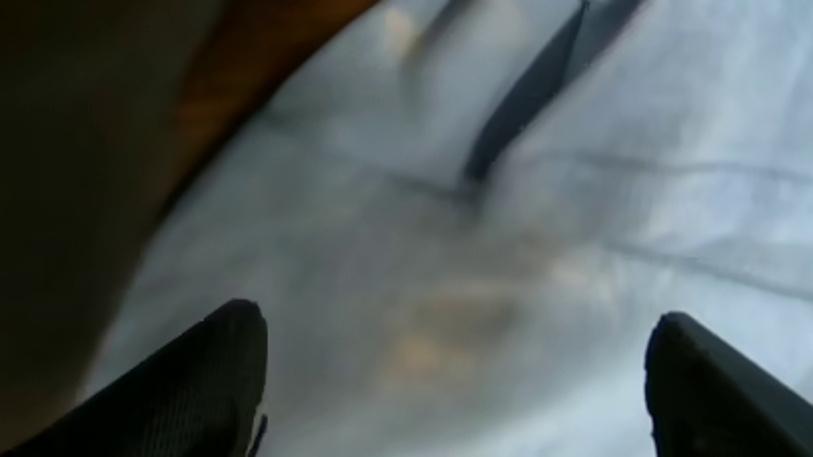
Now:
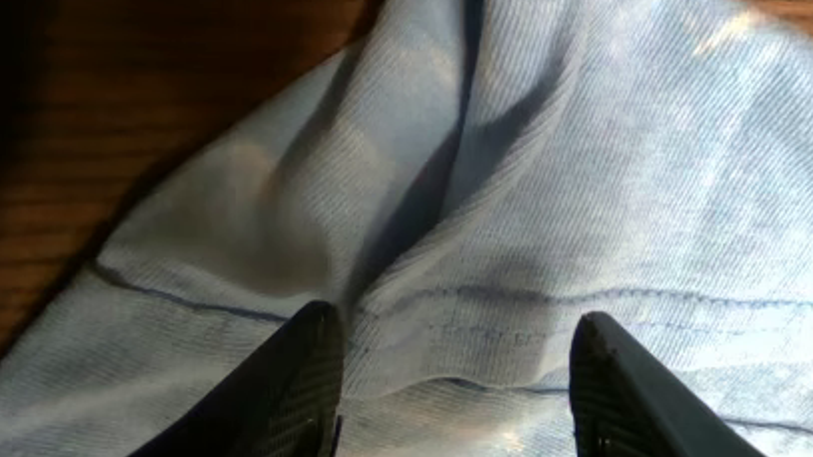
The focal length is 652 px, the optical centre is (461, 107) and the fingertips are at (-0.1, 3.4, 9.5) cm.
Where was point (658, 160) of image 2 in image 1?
[752, 43]
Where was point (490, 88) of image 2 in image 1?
out of view
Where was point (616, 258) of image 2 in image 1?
[713, 133]
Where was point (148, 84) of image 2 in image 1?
out of view
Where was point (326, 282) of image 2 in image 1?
[459, 134]
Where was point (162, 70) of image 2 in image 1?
out of view
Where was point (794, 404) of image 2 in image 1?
out of view
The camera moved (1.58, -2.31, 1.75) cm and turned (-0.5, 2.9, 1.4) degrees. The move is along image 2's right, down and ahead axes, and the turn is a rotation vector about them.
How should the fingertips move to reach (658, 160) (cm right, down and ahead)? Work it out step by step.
Match in image 1: (752, 43)
Lens distortion: small
With the camera's turn undone = (752, 43) rotated by (0.5, -2.9, -1.4) degrees = (712, 32)
Shift in y = 32 − 160 = -128 px
Pixels from centre = 32 − 107 = -75 px
Depth = (focal length × move down − pixels from centre × move ahead) / shift = (652 × (-2.31) − (-75) × 1.75) / (-128) = (-1506.12 − (-131.25)) / (-128) = -1374.87 / (-128) = 10.7 cm
Right of the camera = (x − centre x) × depth / focal length = (658 − 461) × 10.7 / 652 = 3.2 cm
Down from the camera = (y − centre y) × depth / focal length = (160 − 107) × 10.7 / 652 = 0.9 cm
Offset = (right, down, depth) − fingertips = (3.2, 0.9, 10.7) − (-0.1, 3.4, 9.5) = (3.3, -2.5, 1.2) cm
If I closed now, would that point be between the fingertips? no
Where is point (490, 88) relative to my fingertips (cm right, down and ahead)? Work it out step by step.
Match in image 1: out of view, so can't triangulate
Depth by eye ≈ 9.3 cm
Right of the camera = (x − centre x) × depth / focal length = (490 − 461) × 9.3 / 652 = 0.4 cm
Down from the camera = (y − centre y) × depth / focal length = (88 − 107) × 9.3 / 652 = -0.3 cm
Offset = (right, down, depth) − fingertips = (0.4, -0.3, 9.3) − (-0.1, 3.4, 9.5) = (0.5, -3.7, -0.2) cm
If I closed now, would that point be between the fingertips? no
